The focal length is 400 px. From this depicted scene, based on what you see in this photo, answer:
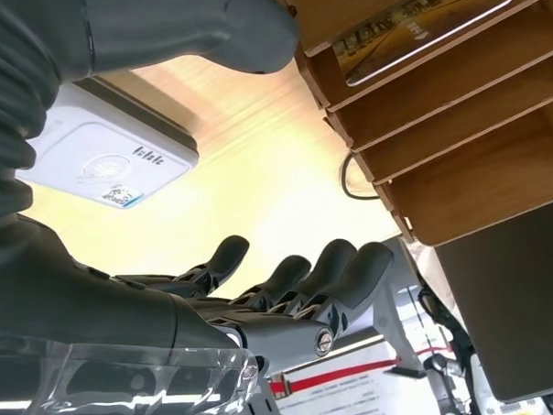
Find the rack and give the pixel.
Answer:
[497, 110]

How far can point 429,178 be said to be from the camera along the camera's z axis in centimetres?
23.2

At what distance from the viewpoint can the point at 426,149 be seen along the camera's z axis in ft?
0.62

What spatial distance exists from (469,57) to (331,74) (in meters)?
0.06

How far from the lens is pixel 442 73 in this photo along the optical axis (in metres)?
0.17

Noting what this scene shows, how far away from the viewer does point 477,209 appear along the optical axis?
0.21m

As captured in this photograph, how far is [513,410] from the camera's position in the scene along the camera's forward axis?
1.63 metres

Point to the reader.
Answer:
(108, 150)

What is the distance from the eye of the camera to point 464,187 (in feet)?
0.72

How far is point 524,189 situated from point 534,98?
0.05m

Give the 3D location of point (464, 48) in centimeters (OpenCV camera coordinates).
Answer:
(8.5, -7.2, 17.4)

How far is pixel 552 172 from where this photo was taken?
20.0 cm

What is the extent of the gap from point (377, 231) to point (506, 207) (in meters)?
0.42

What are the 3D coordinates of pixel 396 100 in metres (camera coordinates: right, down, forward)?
(0.056, -0.050, 0.181)

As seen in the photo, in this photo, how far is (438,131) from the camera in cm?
18.9

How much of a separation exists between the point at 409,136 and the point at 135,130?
0.528 ft

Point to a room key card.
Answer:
[424, 27]
